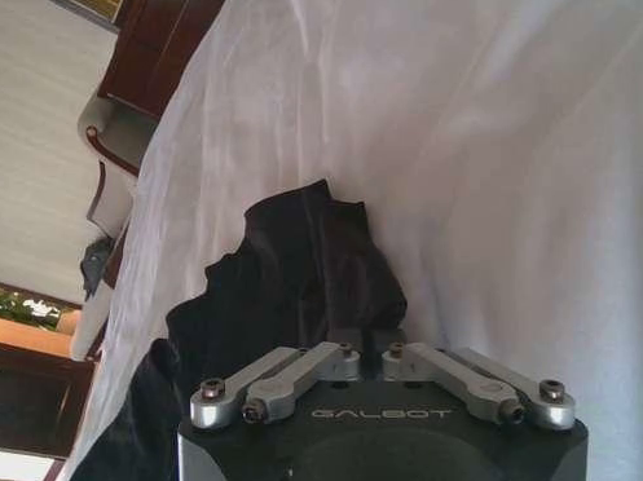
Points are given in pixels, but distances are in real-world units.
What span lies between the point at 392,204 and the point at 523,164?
0.290ft

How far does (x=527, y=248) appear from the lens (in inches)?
7.42

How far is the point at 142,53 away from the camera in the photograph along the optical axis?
2741 millimetres

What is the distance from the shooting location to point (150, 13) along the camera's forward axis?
262.2 centimetres

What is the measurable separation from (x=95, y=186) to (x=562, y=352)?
3.936 meters

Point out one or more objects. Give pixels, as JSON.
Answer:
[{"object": "black sleeve", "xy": [308, 263]}]

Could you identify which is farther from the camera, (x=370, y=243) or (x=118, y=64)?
(x=118, y=64)

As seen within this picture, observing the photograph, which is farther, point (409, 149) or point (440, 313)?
point (409, 149)

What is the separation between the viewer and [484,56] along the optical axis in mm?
249

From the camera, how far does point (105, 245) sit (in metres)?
3.811

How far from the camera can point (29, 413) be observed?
441.7 centimetres

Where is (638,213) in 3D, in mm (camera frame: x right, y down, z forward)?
(99, -8, 154)

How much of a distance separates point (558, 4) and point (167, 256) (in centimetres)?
58.2

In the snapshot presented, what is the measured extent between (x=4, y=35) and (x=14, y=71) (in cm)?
21.9

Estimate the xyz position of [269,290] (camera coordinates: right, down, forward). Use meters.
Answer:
(-0.036, 0.035, 0.362)

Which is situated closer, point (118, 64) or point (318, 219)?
point (318, 219)

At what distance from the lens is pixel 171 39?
2709mm

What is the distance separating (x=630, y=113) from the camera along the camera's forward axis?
0.548ft
